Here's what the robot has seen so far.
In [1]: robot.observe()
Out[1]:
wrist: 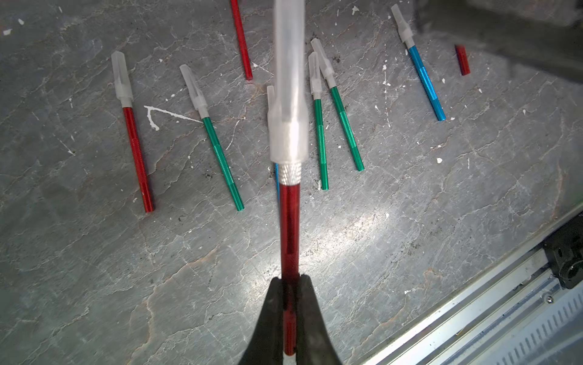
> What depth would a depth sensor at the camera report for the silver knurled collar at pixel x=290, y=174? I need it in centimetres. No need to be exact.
7 centimetres
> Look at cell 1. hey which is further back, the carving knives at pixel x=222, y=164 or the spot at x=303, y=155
the carving knives at pixel x=222, y=164
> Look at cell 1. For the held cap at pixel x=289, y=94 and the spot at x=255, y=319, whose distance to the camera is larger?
the spot at x=255, y=319
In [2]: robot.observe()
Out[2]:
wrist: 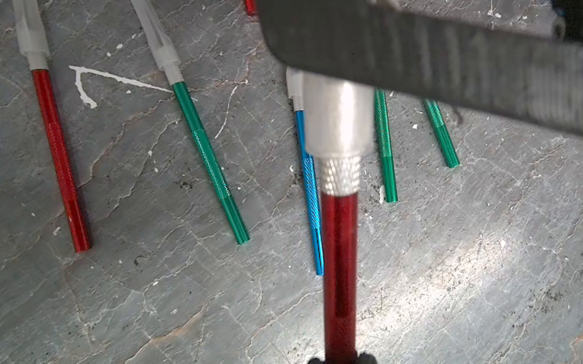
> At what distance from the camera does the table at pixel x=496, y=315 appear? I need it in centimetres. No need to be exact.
23 centimetres
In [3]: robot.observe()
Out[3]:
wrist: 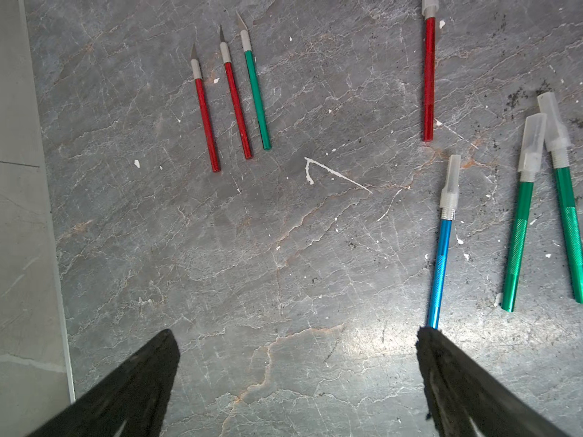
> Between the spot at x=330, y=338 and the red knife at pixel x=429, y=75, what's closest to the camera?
the red knife at pixel x=429, y=75
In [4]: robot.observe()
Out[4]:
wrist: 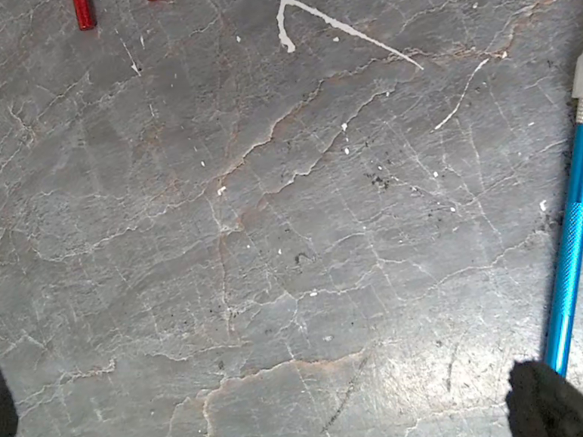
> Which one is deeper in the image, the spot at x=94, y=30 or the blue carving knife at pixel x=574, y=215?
the spot at x=94, y=30
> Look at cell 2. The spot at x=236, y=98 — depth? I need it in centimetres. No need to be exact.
22 centimetres
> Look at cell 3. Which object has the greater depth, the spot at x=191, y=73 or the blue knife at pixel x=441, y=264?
the spot at x=191, y=73
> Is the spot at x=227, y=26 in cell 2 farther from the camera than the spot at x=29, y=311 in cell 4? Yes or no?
no
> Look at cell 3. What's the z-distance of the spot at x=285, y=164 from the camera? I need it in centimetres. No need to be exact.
24 centimetres
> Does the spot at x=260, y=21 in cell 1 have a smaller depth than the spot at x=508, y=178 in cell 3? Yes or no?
no
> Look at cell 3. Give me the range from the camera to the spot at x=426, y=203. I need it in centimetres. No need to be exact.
20 centimetres
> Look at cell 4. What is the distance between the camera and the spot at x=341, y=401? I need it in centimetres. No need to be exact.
24 centimetres
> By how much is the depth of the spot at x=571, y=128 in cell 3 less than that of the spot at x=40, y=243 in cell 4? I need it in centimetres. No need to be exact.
8 centimetres
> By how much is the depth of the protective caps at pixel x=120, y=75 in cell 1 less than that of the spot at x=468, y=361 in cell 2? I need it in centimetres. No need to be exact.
4 centimetres
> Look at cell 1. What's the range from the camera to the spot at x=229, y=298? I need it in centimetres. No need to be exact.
21 centimetres
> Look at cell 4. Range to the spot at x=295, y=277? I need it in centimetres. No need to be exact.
23 centimetres
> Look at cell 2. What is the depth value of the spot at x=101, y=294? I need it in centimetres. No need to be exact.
22 centimetres
